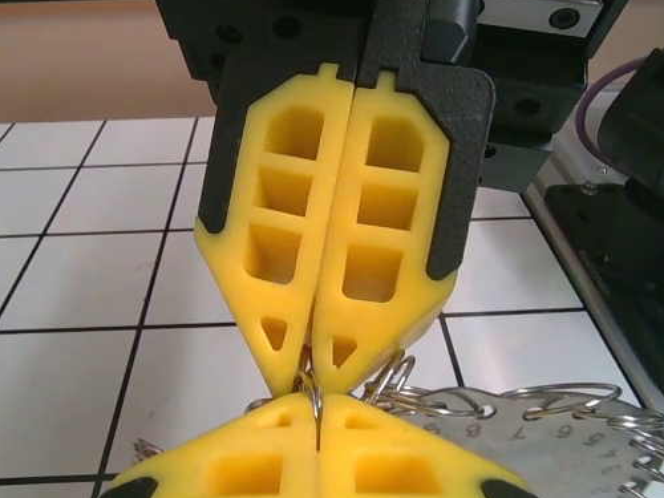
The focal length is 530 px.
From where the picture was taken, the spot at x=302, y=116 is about 0.103 meters away.
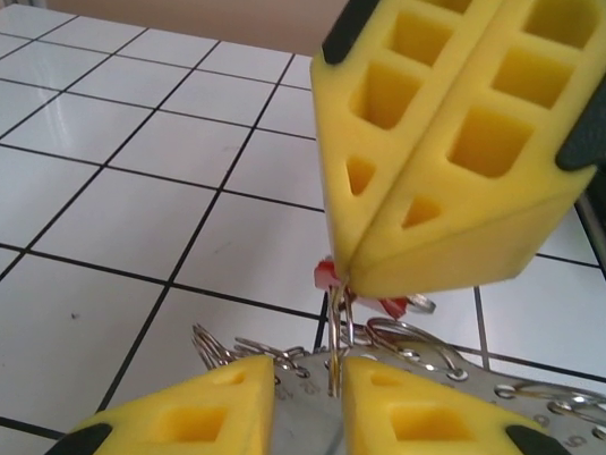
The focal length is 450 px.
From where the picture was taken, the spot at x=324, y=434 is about 0.218 meters away.
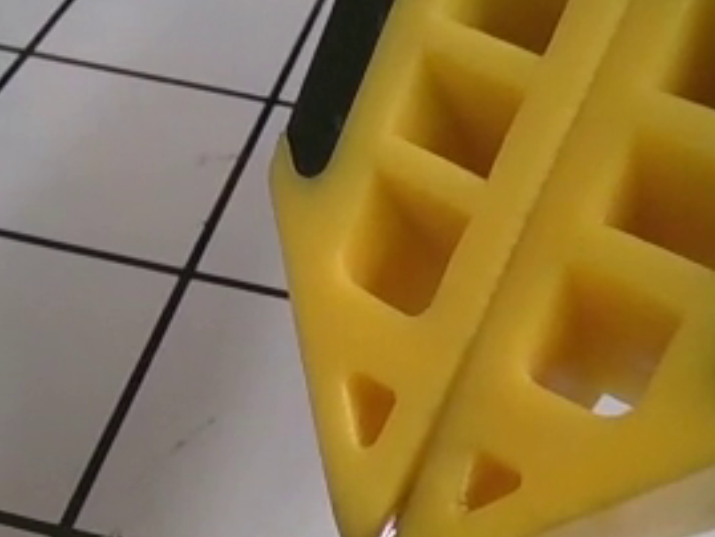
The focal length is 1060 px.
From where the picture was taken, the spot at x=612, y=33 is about 0.084 meters away.
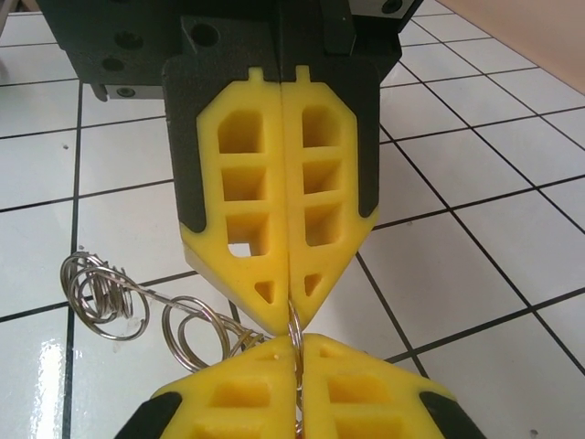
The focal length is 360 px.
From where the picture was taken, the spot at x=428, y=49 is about 0.525 meters away.
